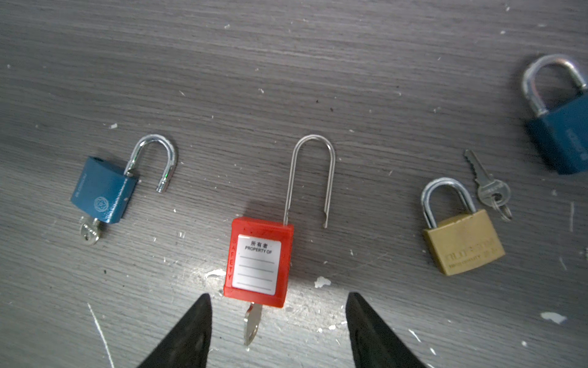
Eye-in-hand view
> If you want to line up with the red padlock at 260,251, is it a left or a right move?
Left.
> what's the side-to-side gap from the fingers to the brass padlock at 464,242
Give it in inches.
Right by 4.3 in.
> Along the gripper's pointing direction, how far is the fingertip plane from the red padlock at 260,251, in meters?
0.034 m.
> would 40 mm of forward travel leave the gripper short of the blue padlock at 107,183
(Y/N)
Y.
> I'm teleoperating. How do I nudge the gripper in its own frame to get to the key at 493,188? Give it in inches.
Right by 5.2 in, up by 1.2 in, forward by 2.0 in.
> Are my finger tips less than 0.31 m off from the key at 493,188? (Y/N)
Y.
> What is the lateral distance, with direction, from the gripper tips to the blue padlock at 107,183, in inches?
Left by 4.8 in.
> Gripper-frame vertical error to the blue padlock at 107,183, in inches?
Up by 0.9 in.
